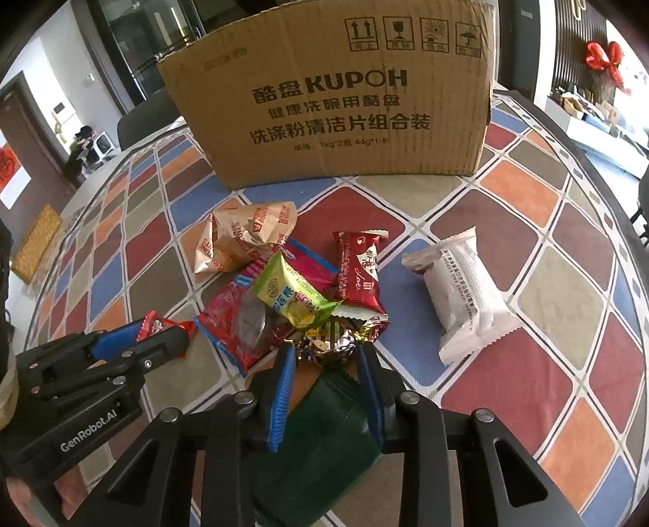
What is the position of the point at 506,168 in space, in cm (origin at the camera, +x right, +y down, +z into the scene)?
(17.0, -9.3, 18.3)

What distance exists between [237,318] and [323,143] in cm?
13.8

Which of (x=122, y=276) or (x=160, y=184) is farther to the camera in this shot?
(x=160, y=184)

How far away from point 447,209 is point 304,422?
0.541 ft

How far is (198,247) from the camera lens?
145mm

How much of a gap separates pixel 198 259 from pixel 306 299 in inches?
2.98

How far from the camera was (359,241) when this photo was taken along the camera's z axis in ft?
0.466

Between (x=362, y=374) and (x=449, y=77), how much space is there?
0.574ft

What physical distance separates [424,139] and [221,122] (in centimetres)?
15.2

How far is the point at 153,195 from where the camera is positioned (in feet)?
0.950

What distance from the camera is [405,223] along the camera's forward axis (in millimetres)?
167

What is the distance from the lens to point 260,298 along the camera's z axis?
0.420 feet

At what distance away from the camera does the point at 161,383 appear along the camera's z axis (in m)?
0.135

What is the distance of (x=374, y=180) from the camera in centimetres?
19.8

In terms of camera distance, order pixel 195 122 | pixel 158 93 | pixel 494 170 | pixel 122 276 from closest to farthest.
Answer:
pixel 195 122
pixel 494 170
pixel 122 276
pixel 158 93

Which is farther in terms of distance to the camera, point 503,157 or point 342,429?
point 503,157

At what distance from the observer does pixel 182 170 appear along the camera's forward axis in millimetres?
308

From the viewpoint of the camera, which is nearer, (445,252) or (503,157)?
(445,252)

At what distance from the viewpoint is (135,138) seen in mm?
662

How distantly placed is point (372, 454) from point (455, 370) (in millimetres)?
58

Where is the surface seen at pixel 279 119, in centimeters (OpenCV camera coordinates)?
(-3.2, -10.5, 16.2)

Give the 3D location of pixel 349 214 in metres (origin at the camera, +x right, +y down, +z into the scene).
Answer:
(0.018, -0.035, 0.182)

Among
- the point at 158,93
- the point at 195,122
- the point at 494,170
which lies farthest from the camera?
the point at 158,93
